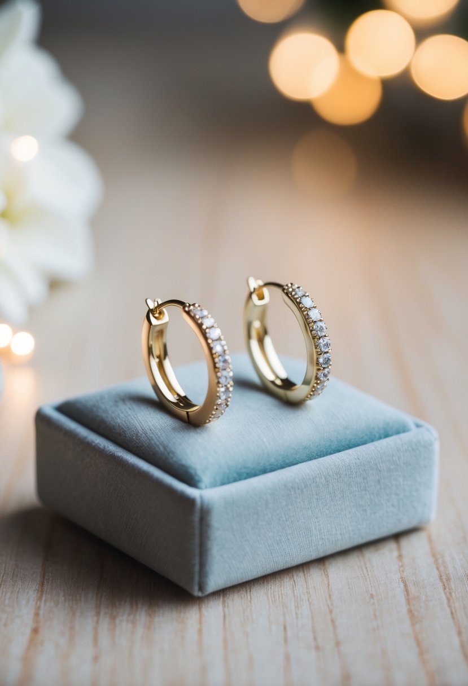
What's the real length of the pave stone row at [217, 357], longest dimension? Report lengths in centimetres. 1.8 centimetres
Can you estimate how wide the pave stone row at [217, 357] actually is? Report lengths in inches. 0.1 inches
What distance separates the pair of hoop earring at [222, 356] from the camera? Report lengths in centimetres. 21.9 centimetres
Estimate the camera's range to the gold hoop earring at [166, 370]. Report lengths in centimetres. 23.4 centimetres
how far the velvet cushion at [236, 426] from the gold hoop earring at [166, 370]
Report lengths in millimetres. 19 millimetres
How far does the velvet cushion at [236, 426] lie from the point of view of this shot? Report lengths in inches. 8.7 inches
